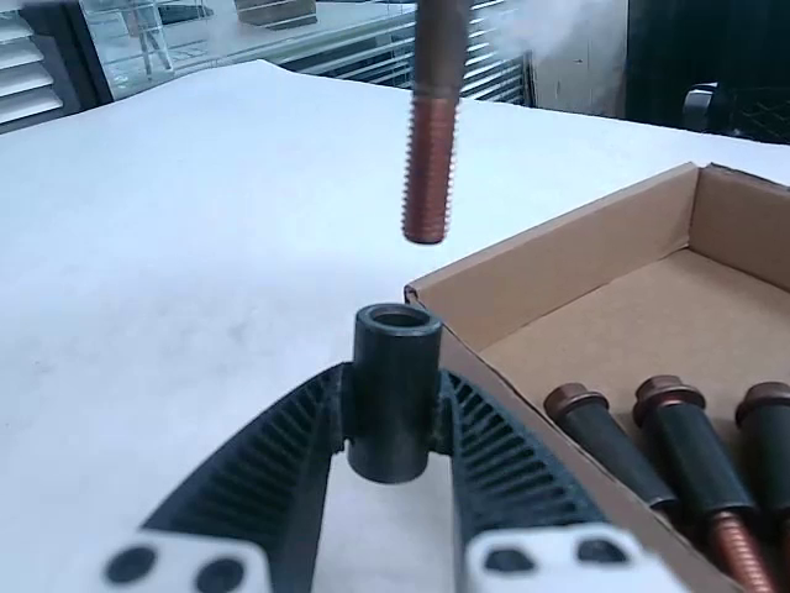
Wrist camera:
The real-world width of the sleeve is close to 1.8 centimeters.
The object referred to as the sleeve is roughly 4.0 centimeters long.
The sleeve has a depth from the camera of 11.6 centimeters.
